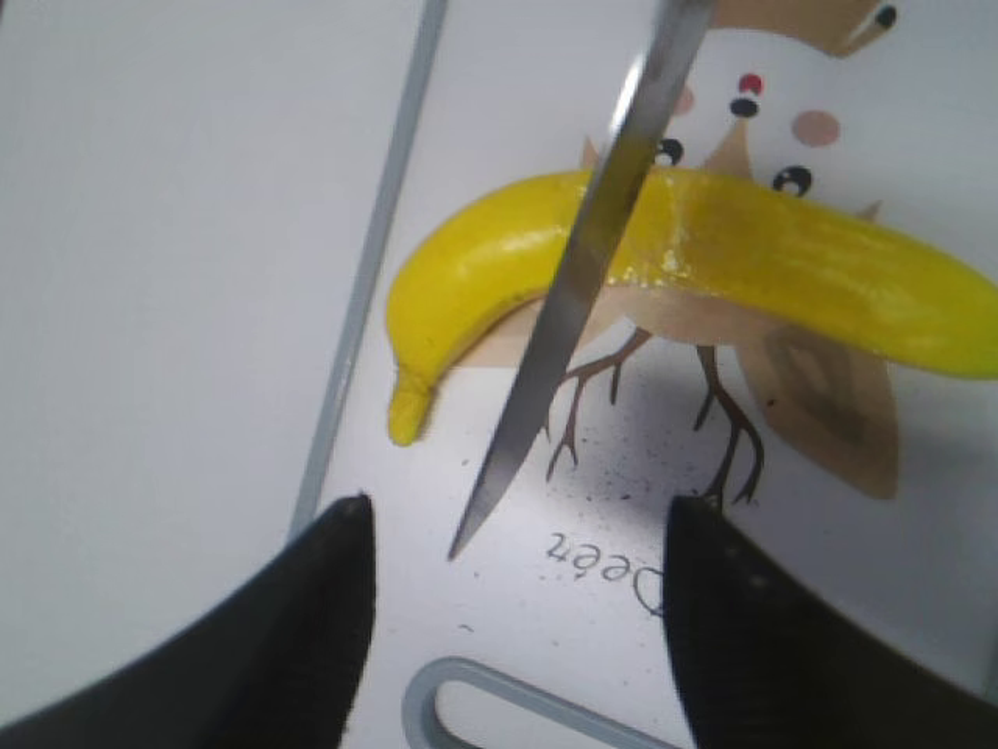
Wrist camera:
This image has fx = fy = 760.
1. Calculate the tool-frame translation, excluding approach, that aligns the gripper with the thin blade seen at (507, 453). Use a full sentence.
To center the thin blade seen at (507, 453) on the tool axis, the gripper moves 2 mm to the left and 46 mm down.
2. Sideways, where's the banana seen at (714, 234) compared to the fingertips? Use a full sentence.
In the left-right direction, the banana seen at (714, 234) is displaced from the claw by 53 mm to the right.
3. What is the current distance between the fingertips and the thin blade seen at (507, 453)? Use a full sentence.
The thin blade seen at (507, 453) sits 130 mm from the gripper's fingertips.
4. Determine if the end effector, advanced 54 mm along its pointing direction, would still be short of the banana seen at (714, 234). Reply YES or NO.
YES.
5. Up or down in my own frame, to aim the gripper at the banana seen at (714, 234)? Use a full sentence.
In the gripper frame, pointing straight at the banana seen at (714, 234) requires the gripper to move up.
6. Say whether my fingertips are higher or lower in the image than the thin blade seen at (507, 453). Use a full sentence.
In the image, the fingertips appear lower than the thin blade seen at (507, 453).
